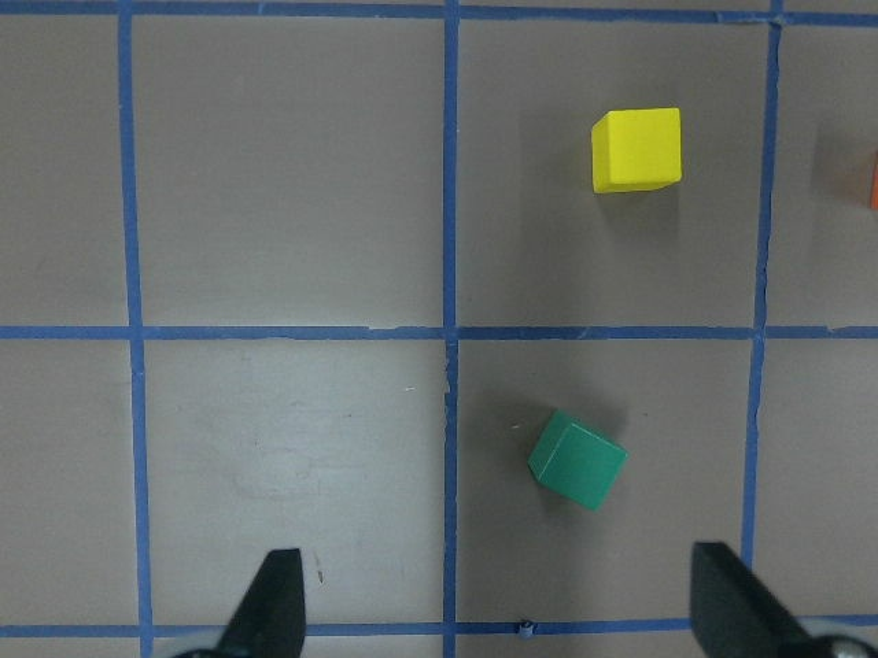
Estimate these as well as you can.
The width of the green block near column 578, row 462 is 6.0 centimeters.
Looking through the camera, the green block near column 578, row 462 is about 45.1 centimeters away.
